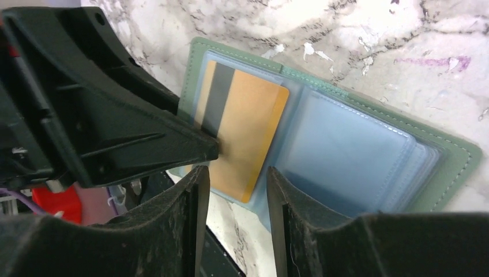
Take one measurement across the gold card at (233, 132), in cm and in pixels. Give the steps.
True size ~ 5.4 cm
Edges: (194, 118), (269, 146)
Apparent size = sqrt((269 - 194)**2 + (146 - 118)**2) = 80 px
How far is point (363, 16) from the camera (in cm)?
12.1
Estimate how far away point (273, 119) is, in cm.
14.7
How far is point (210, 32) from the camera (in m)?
0.202
